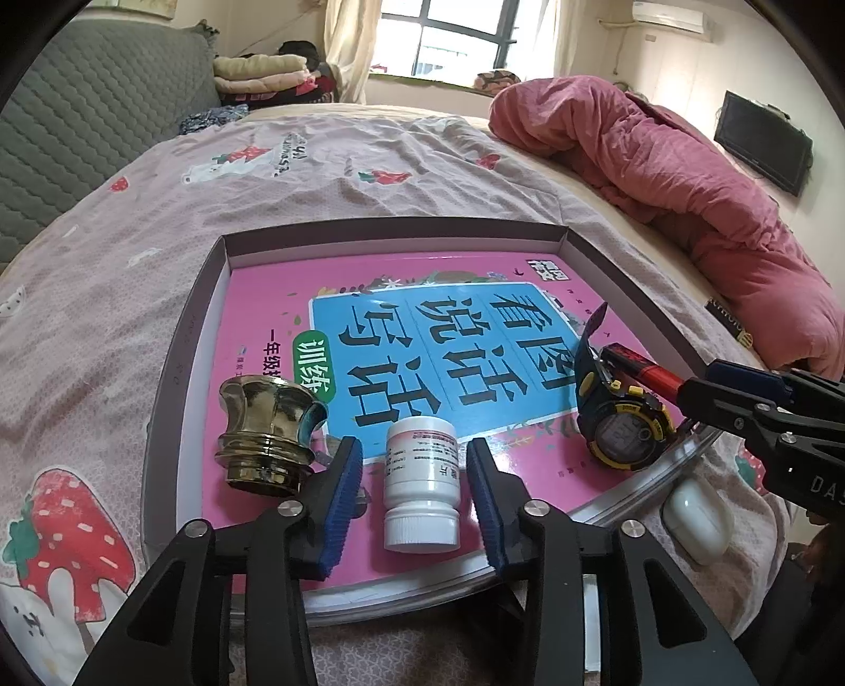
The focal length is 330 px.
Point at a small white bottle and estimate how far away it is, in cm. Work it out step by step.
Position in the image: (421, 465)
Endpoints: (384, 484), (459, 484)
Size in the image = 459 - 384 = 75 px
Real size ≈ 2.5 cm
Depth = focal length * real size / size in the image = 330 * 2.5 / 75 = 11.0 cm
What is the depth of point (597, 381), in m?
0.138
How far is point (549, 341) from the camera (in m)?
0.197
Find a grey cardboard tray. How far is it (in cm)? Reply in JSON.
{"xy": [171, 492], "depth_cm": 8.9}
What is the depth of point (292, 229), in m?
0.208
